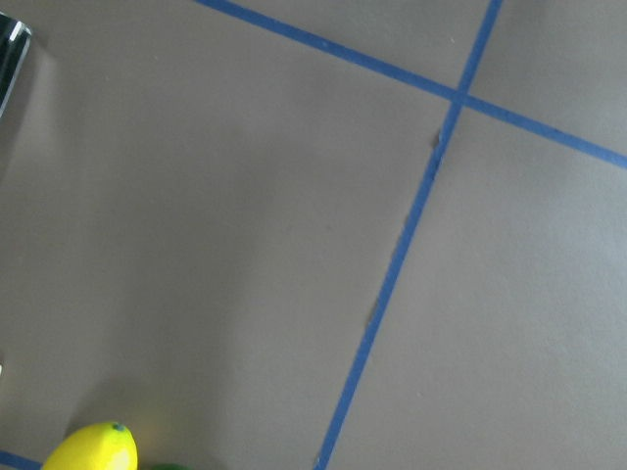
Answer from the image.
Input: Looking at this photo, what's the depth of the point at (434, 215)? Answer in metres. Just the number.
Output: 0.374
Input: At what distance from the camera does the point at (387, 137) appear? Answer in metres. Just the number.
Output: 0.370
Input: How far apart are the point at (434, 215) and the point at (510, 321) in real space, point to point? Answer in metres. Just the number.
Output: 0.110
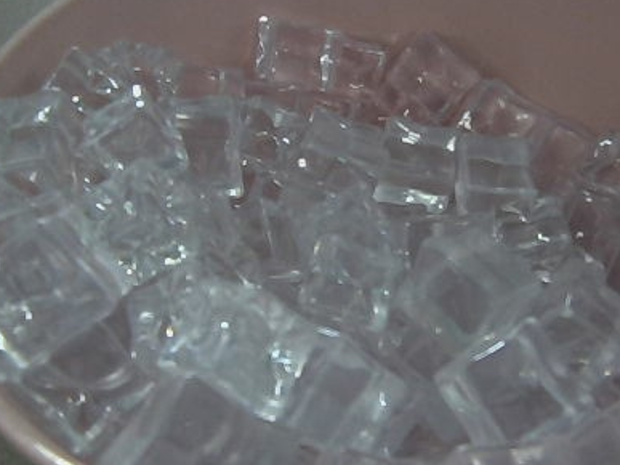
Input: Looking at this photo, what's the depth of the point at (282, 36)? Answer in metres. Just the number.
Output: 0.238
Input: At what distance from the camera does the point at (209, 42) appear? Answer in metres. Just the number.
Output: 0.231
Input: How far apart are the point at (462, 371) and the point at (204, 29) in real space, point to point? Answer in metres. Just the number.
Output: 0.137
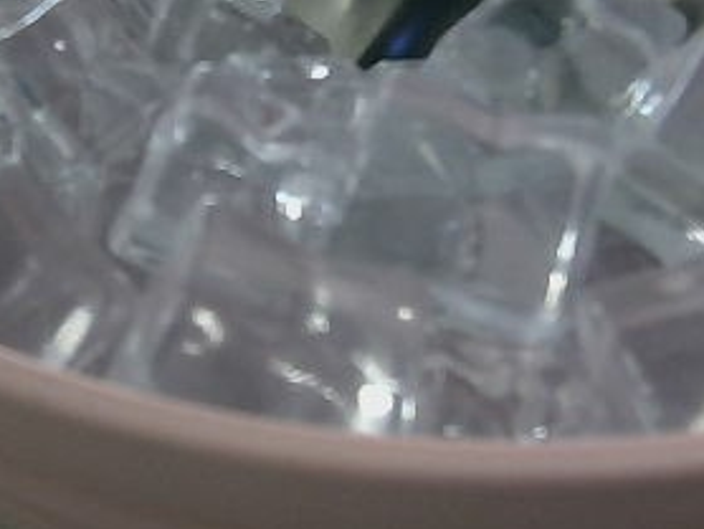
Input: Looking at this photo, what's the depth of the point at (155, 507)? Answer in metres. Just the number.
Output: 0.105
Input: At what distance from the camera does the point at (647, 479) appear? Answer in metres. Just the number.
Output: 0.096
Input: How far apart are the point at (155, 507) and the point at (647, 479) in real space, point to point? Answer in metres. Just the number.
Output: 0.041
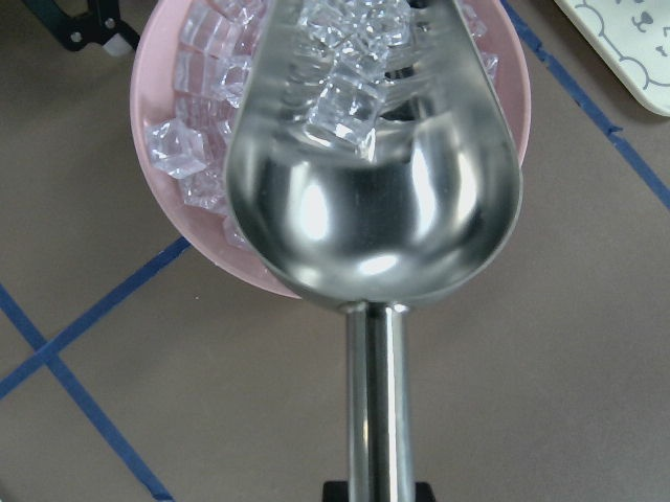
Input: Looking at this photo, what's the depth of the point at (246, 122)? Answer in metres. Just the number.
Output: 0.156
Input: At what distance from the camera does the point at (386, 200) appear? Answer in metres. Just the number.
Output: 0.149
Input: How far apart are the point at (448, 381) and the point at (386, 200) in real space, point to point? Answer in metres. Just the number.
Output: 0.217
